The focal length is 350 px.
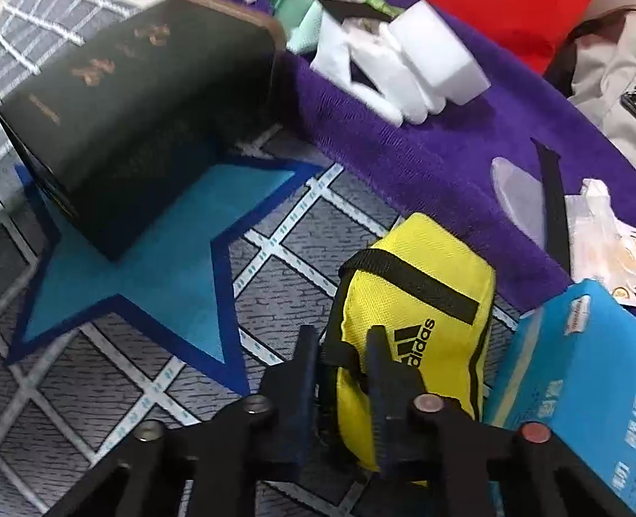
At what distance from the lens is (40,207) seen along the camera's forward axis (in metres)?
0.141

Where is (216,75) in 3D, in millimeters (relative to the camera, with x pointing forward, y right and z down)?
(121, -41, -72)

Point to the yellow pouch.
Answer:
[421,315]

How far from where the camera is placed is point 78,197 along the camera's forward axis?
94mm

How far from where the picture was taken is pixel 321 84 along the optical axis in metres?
0.154

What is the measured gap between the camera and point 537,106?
0.800 feet

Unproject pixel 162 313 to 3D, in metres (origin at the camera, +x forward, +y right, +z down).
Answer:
(0.131, -0.063, 0.023)

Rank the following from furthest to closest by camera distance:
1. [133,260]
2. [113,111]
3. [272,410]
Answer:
[133,260] > [113,111] > [272,410]

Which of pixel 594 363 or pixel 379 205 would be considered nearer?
pixel 594 363

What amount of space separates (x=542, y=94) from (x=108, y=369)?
1.172 feet

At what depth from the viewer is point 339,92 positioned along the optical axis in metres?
0.152

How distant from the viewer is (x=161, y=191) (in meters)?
0.138

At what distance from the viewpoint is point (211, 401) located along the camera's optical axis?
121 mm

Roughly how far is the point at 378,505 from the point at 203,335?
98 millimetres

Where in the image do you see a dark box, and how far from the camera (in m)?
(135, 115), 0.101 m

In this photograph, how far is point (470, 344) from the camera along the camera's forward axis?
0.129 meters

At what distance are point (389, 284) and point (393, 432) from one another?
0.067 metres

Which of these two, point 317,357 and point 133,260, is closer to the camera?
point 317,357

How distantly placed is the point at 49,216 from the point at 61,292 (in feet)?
0.149
